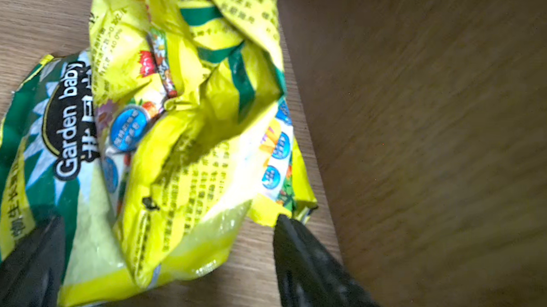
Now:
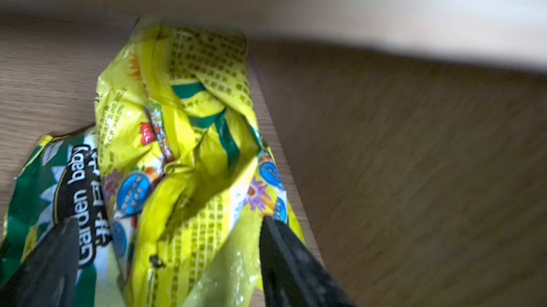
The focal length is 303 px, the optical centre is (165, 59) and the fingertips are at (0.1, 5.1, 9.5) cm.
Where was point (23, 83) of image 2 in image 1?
[31, 3]
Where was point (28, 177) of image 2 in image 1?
[26, 92]
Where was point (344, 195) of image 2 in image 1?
[359, 132]
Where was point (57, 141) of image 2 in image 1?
[57, 59]
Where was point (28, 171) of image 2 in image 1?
[26, 86]
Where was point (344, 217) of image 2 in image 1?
[356, 155]
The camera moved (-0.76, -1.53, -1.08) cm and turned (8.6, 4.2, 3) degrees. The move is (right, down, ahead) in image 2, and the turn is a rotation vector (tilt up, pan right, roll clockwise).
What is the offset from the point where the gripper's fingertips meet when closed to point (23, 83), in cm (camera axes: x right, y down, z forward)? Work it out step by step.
Same point in image 1: (31, 3)
Lens distortion: small, but non-square pixels can throw off triangulation
Estimated depth: about 21.0 cm
Right of the camera: about -9.8 cm
Down from the camera: about 1.5 cm
Offset = (right, down, depth) - fingertips = (-9.8, 1.5, 21.0) - (0.1, 5.1, 9.5) = (-9.9, -3.6, 11.5) cm
Between the fingers? no
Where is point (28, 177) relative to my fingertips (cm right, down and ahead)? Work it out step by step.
Same point in image 1: (26, 92)
Lens distortion: small, but non-square pixels can throw off triangulation
Estimated depth: about 14.8 cm
Right of the camera: about -6.7 cm
Down from the camera: about 5.4 cm
Offset = (right, down, depth) - fingertips = (-6.7, 5.4, 14.8) - (0.1, 5.1, 9.5) = (-6.8, 0.3, 5.3) cm
Between the fingers? no
